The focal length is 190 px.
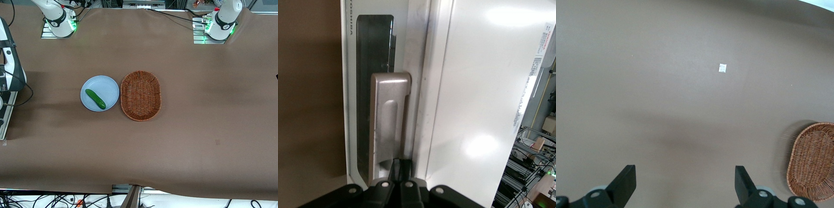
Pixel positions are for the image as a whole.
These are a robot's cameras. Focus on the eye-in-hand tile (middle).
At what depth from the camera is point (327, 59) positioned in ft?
0.89

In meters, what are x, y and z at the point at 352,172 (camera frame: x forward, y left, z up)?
(0.306, 0.106, -0.115)

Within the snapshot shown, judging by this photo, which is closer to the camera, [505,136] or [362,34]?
[362,34]

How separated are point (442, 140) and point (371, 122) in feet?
0.20

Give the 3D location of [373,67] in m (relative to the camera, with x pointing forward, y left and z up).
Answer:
(0.191, 0.045, 0.038)

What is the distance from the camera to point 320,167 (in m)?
0.32

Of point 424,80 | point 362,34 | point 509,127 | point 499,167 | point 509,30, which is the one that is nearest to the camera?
point 424,80

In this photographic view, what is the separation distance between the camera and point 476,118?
18.1 cm

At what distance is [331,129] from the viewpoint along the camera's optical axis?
0.31 metres

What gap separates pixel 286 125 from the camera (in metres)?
0.27

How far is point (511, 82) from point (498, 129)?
0.199ft

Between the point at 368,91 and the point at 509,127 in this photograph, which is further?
the point at 509,127

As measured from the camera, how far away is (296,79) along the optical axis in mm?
253

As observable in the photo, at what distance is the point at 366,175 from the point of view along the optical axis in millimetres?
251

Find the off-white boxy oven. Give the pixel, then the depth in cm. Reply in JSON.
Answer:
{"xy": [490, 97], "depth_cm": 18.4}

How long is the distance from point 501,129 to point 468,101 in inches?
3.87

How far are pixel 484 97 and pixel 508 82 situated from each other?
44mm

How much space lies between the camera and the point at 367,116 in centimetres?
22.3
